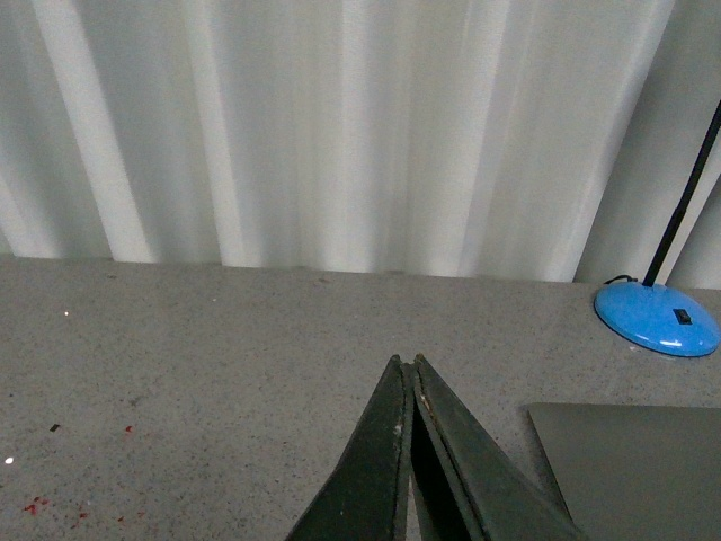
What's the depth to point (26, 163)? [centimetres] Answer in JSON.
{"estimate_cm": 57.0}
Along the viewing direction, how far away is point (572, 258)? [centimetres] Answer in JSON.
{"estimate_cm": 62.4}
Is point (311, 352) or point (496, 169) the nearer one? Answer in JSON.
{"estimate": "point (311, 352)"}
